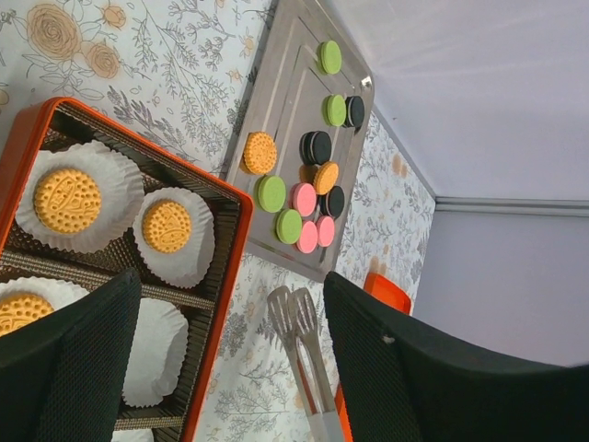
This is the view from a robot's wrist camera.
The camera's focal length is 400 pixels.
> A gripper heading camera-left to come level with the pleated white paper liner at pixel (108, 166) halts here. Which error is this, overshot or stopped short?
Stopped short
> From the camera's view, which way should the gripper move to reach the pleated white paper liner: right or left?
Left
